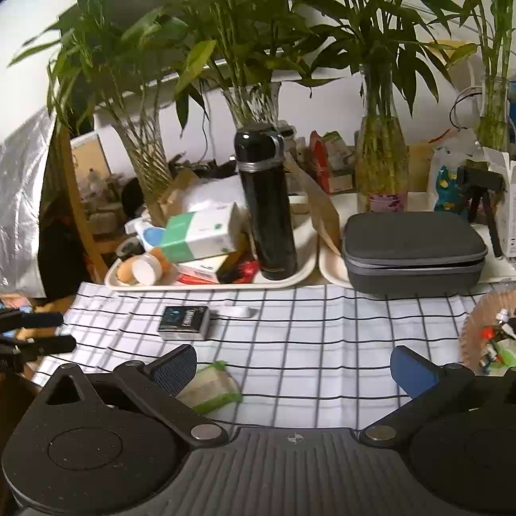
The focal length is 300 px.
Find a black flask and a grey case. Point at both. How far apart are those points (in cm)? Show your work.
Black flask: at (258, 142), depth ~ 34.4 cm
Grey case: at (405, 253), depth ~ 36.9 cm
Gap in the image plane ~ 23.5 cm
Depth gap = 36.9 - 34.4 = 2.5 cm
Straight-line distance = sqrt(gap in the image plane**2 + depth gap**2) = sqrt(23.5**2 + 2.5**2) = 23.6 cm
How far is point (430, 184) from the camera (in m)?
0.541
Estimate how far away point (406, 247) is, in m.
0.379
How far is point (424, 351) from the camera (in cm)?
33.9
